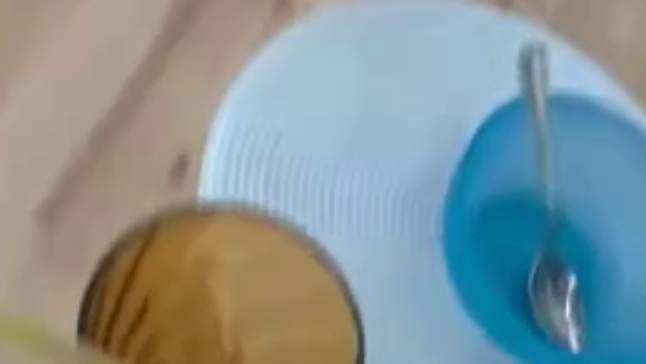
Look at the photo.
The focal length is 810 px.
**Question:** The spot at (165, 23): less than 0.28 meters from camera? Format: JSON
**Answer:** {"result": false}

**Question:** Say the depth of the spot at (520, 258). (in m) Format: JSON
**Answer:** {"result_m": 0.491}

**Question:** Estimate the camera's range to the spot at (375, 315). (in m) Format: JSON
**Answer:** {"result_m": 0.441}

